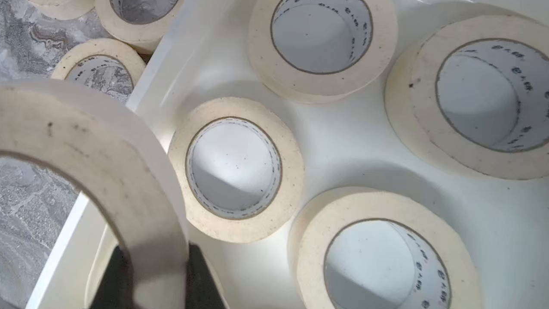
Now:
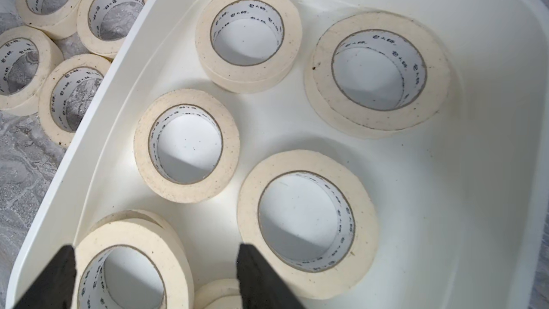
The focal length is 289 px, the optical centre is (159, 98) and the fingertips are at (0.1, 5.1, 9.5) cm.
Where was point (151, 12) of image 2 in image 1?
out of view
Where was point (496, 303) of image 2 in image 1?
out of view
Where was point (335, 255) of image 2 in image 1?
out of view
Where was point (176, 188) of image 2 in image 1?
[220, 223]
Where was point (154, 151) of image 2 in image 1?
[190, 169]
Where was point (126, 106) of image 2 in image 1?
[159, 114]
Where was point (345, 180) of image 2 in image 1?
[443, 238]
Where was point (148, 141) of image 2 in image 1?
[185, 159]
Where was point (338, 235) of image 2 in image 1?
[417, 293]
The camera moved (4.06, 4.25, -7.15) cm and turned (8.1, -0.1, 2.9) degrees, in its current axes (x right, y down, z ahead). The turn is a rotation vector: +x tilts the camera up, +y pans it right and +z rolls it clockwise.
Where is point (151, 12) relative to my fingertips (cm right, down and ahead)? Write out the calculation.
Same point in image 1: out of view, so can't triangulate
Depth by eye ≈ 31.9 cm
Right of the camera ≈ -0.8 cm
Down from the camera ≈ -8.8 cm
Offset = (right, down, depth) - fingertips = (-0.8, -8.8, 31.9) - (0.1, 5.1, 9.5) = (-0.9, -13.9, 22.4) cm
Between the fingers? no
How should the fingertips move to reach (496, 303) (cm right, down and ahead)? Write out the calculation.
Same point in image 1: out of view, so can't triangulate
Depth by eye ≈ 18.7 cm
Right of the camera ≈ 21.9 cm
Down from the camera ≈ 12.4 cm
Offset = (right, down, depth) - fingertips = (21.9, 12.4, 18.7) - (0.1, 5.1, 9.5) = (21.8, 7.3, 9.2) cm
Between the fingers? no
